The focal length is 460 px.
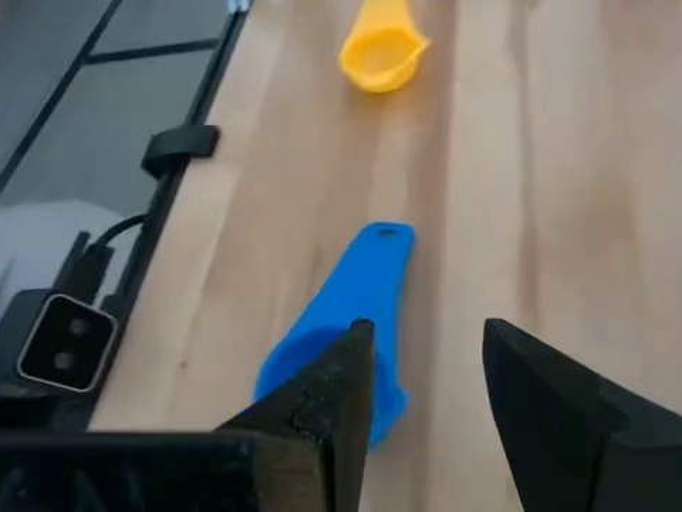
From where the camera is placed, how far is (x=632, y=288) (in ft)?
0.650

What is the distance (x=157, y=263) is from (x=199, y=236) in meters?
0.032

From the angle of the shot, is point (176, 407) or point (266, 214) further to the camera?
point (266, 214)

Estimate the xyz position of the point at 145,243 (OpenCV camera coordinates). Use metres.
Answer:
(-0.127, -0.008, 0.313)

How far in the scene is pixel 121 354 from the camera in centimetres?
27.8

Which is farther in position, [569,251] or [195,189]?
[195,189]

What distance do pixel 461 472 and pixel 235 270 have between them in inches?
6.54

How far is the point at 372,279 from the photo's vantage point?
0.219m

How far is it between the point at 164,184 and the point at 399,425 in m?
0.236

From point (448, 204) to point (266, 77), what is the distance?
0.192 meters

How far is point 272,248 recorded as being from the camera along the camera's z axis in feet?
0.913

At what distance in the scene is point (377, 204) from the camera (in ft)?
0.878

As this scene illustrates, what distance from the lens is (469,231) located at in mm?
240

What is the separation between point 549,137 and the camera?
251mm

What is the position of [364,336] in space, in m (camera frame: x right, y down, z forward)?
(0.005, 0.016, 0.093)

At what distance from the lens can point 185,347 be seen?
0.869ft

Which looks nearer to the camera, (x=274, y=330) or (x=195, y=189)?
(x=274, y=330)

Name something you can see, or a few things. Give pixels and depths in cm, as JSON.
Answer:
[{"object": "blue cup", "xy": [361, 290], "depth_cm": 21.5}, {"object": "yellow cup", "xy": [381, 41], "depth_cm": 30.5}]
